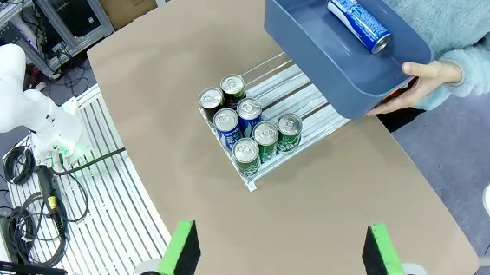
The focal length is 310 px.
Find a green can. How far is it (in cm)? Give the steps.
Location: (290, 124)
Opposite edges: (278, 133), (300, 133)
Apparent span = 300 − 278 = 22 px
True span ≈ 4.3 cm
Distance from the camera = focal length × true span / apparent span = 310 × 4.3 / 22 = 60.6 cm
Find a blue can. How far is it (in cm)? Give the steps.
Location: (226, 120)
Opposite edges: (217, 132), (238, 125)
Apparent span = √((238 − 217)² + (132 − 125)²) = 22 px
True span ≈ 4.4 cm
Distance from the camera = focal length × true span / apparent span = 310 × 4.4 / 22 = 62.0 cm
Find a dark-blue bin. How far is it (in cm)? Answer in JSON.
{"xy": [307, 37], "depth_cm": 49.5}
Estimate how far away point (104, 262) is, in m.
0.774
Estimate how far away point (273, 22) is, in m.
0.560
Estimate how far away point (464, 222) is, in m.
1.569
